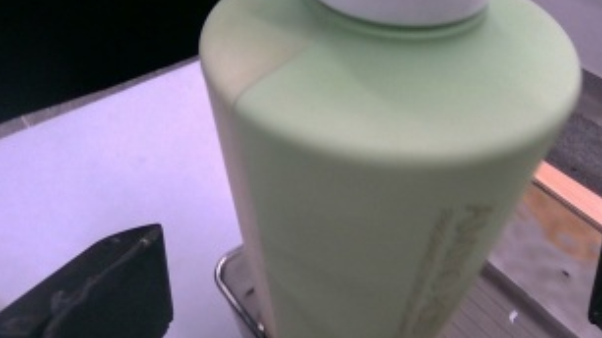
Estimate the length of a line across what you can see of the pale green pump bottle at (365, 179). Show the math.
Real size ≈ 7.1 cm
Opposite edges: (207, 89), (489, 250)
Size in the image = √((489 - 207)² + (250 - 89)²) = 325 px
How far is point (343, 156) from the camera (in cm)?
7.0
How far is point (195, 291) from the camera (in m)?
0.253
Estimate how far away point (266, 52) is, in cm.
7.9
